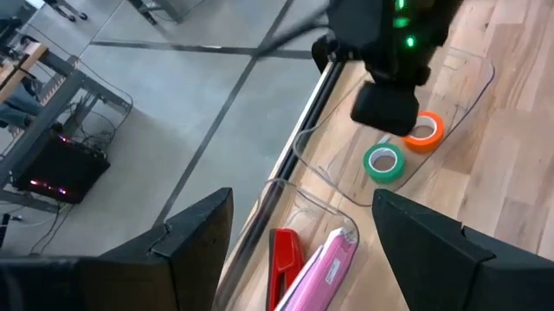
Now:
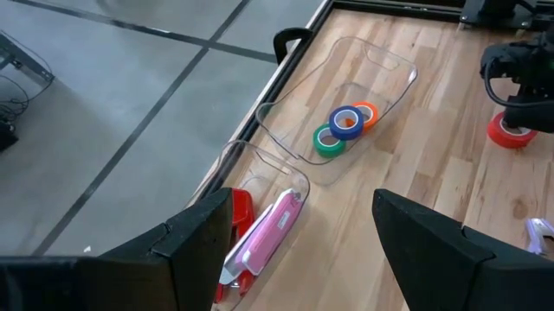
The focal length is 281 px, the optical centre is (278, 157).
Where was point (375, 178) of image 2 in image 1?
[447, 208]
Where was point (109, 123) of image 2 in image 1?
[177, 142]
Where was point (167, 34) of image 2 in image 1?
[220, 50]
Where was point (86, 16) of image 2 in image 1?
[152, 46]
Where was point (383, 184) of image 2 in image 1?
[458, 215]
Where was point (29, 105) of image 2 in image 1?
[116, 134]
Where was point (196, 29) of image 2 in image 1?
[245, 39]
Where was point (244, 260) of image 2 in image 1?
out of view
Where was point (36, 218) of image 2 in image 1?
[129, 233]
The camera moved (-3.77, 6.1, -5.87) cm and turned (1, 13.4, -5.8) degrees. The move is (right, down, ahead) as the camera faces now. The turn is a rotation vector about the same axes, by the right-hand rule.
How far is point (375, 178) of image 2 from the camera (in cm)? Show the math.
In image 1: (447, 208)
Lens distortion: small
With the camera's turn undone = (447, 208) rotated by (-1, -13.4, 5.8) degrees = (362, 220)
Parallax in y = 220 - 178 = 42 px
Pixels from centre = 220 - 157 = 63 px
Depth = (focal length * move down - pixels from centre * move ahead) / parallax = (281 * 6.1 - 63 * (-5.87)) / 42 = (1714.1 - (-369.81)) / 42 = 2083.91 / 42 = 49.6 cm
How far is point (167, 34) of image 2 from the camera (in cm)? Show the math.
In image 1: (220, 50)
Lens distortion: small
With the camera's turn undone = (220, 50) rotated by (-1, -13.4, 5.8) degrees = (160, 39)
Parallax in x = 160 - 167 = -7 px, too small to triangulate
Depth ~ 246.7 cm
